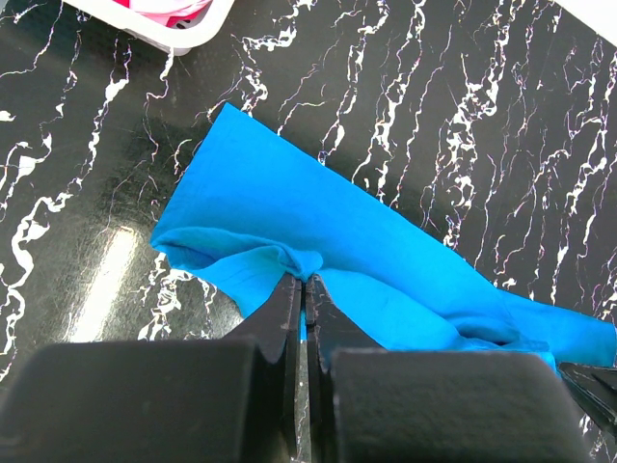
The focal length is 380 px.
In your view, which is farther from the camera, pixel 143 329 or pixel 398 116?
pixel 398 116

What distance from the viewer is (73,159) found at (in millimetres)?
359

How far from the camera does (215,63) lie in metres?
0.401

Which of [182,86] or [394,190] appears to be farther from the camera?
[394,190]

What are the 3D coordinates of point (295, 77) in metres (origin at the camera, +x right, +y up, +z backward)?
(-0.017, 0.179, -0.427)

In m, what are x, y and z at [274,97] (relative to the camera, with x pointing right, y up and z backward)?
(-0.040, 0.153, -0.419)

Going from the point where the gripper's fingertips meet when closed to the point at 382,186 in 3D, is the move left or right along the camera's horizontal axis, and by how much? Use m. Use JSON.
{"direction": "right", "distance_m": 0.089}

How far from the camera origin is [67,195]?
0.357 m

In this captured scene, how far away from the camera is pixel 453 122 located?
0.487 metres

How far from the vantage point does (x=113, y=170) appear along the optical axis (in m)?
0.369

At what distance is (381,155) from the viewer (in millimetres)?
455

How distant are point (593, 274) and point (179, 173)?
1.937 feet

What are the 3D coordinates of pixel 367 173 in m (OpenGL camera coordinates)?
(0.069, 0.074, -0.449)

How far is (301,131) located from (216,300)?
208mm

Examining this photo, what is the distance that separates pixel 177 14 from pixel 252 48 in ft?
0.278

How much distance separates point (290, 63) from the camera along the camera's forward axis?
425 millimetres

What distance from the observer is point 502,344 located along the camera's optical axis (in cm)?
46.4

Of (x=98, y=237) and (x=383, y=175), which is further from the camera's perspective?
(x=383, y=175)

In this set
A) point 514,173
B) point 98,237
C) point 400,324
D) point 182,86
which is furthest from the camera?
point 514,173

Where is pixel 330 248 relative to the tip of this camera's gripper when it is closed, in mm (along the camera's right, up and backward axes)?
(25, 4, -280)

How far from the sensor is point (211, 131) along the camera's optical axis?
1.296ft

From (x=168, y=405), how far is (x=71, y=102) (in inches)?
16.55

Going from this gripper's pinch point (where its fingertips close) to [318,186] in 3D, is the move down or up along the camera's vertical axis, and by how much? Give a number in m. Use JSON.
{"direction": "up", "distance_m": 0.074}

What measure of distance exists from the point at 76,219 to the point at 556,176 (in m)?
0.610

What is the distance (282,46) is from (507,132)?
12.73 inches

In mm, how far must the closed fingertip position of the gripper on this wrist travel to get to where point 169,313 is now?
278

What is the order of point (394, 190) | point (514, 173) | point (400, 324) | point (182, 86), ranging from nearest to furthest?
point (182, 86), point (400, 324), point (394, 190), point (514, 173)
